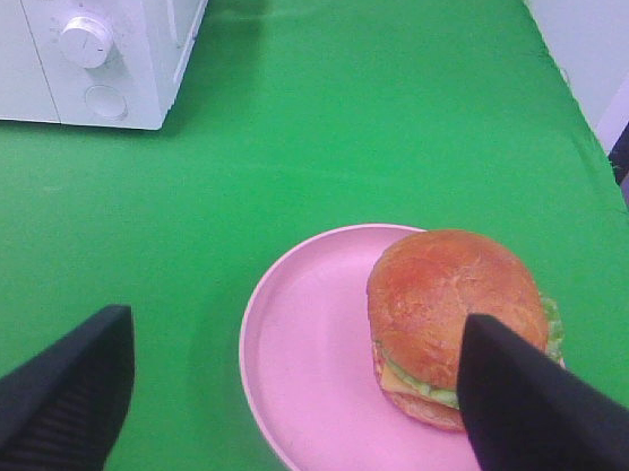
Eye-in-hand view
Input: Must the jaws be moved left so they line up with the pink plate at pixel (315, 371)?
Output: no
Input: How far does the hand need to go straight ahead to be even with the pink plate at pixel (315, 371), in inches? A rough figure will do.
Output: 8 in
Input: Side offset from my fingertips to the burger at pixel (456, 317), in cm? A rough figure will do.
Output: 9 cm right
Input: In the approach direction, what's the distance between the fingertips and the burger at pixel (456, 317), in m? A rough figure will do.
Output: 0.16 m
